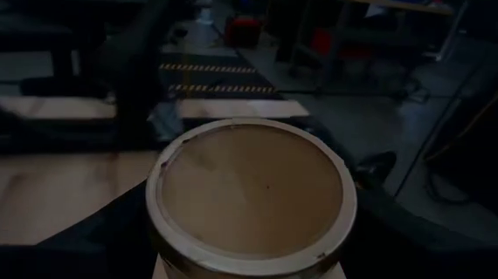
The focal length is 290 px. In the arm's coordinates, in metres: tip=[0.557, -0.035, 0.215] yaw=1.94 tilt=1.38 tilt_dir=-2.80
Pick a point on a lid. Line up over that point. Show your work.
Lid: at (253, 189)
Going straight down, the gripper lands at: (248, 186)
Error right in the picture ≈ -0.001 m
Error up in the picture ≈ -0.011 m
Picture right, in the arm's axes = (cos(yaw), sin(yaw)) = (cos(1.94), sin(1.94)) = (-0.361, 0.933)
Picture up, in the arm's axes = (-sin(yaw), cos(yaw)) = (-0.933, -0.361)
Move = error right × picture right + error up × picture up = -0.001 × (-0.361, 0.933) + (-0.011) × (-0.933, -0.361) = (0.011, 0.003) m
New position = tip + move = (0.557, -0.035) + (0.011, 0.003) = (0.568, -0.032) m
Distance to move = √(0.011² + 0.003²) = 0.011 m
Already lined up (within 0.02 m)? 0.011 < 0.02, so yes
